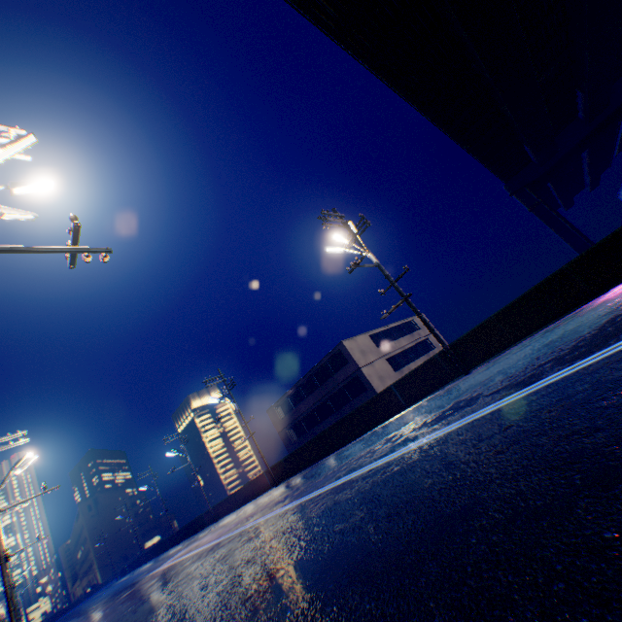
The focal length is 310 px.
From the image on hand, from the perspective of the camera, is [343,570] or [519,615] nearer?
[519,615]

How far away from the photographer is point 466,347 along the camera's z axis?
501 inches

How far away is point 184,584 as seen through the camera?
26.7 ft

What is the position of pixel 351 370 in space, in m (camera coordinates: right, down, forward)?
(3.84, 5.68, 29.58)

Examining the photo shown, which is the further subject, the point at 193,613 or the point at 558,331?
the point at 558,331

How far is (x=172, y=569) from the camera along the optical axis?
45.3ft

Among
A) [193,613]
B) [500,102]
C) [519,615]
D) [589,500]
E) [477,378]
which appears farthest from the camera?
[500,102]

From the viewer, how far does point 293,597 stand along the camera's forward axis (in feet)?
10.6

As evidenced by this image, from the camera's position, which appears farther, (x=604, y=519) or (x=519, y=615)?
(x=604, y=519)

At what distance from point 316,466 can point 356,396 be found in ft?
45.8

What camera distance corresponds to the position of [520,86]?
69.0 ft

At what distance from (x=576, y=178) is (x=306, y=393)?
6625 centimetres

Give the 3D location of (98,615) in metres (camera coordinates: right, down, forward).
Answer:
(-10.33, 14.82, 15.12)

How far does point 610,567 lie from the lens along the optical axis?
1420 millimetres

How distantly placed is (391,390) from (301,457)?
891 centimetres

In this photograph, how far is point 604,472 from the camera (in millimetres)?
2037

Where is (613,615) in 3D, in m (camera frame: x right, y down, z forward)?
(1.20, 1.20, 1.23)

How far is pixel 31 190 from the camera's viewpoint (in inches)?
230

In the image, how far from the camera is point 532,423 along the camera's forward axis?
3.58m

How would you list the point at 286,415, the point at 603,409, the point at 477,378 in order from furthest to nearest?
the point at 286,415 > the point at 477,378 > the point at 603,409

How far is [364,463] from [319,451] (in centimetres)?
1212

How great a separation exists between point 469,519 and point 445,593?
0.76 m

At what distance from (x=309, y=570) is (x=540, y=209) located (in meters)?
47.8
